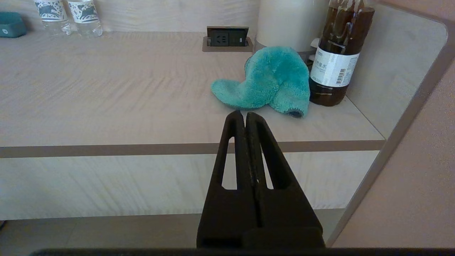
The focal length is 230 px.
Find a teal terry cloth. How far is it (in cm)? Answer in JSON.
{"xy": [275, 86], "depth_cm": 37.7}
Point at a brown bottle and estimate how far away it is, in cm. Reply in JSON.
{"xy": [349, 15], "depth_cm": 29.8}
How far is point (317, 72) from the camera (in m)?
0.360
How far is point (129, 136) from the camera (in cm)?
32.4
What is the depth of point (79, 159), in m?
0.310
